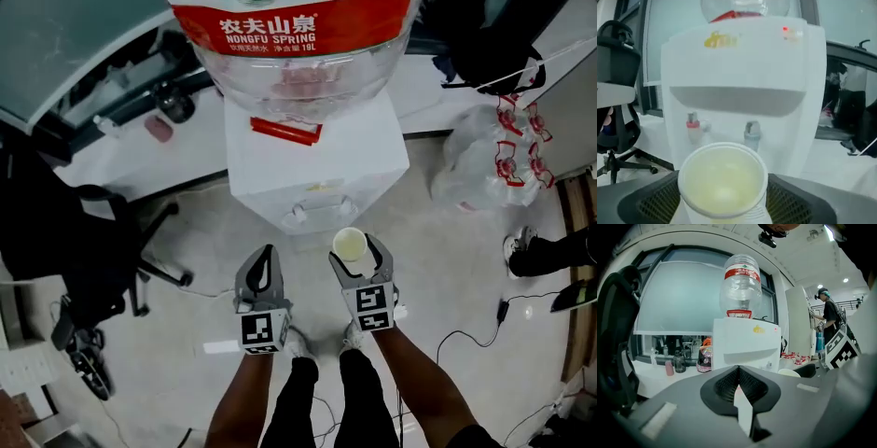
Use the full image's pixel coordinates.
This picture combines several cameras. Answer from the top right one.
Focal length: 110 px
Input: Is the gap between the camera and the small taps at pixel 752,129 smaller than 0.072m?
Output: no
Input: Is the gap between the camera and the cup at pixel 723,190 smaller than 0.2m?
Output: yes
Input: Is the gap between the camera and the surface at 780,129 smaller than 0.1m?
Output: no
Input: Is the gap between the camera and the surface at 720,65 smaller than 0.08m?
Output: no
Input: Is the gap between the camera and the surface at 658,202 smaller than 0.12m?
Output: yes
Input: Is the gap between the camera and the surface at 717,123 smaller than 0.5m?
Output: yes
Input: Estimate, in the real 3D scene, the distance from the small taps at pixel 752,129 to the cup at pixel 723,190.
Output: 0.105m
